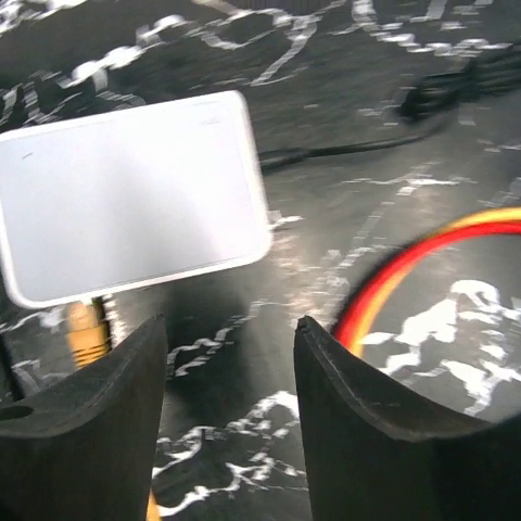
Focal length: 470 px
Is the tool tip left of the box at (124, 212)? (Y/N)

N

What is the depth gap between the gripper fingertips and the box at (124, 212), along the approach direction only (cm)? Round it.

5 cm

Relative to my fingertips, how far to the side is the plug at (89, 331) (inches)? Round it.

2 in to the left

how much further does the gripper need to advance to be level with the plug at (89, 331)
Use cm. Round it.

2 cm

